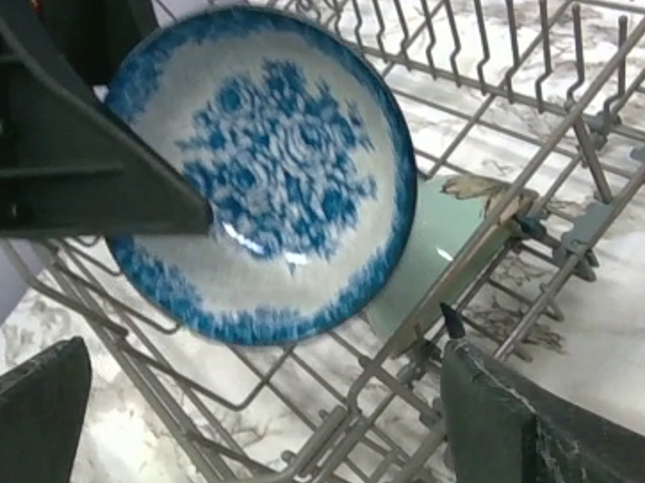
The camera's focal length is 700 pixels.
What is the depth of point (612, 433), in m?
0.092
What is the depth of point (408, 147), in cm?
23.2
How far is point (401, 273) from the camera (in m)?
0.346
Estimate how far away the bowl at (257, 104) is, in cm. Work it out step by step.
True size ≈ 11.7 cm
Edge pixels: (259, 7), (263, 344)
Size in pixels = √((263 − 259)² + (344 − 7)²) = 337 px
Depth = focal length × true size / size in pixels = 700 × 11.7 / 337 = 24.3 cm
